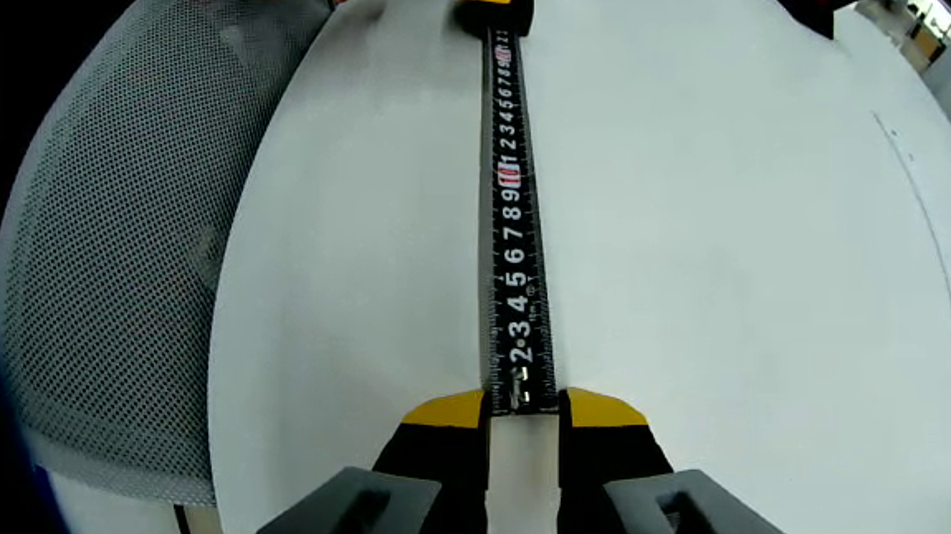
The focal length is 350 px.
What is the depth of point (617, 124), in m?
0.188
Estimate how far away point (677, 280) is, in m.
0.147
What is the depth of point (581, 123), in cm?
18.8
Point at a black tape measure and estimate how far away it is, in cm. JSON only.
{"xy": [523, 384], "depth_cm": 10.5}
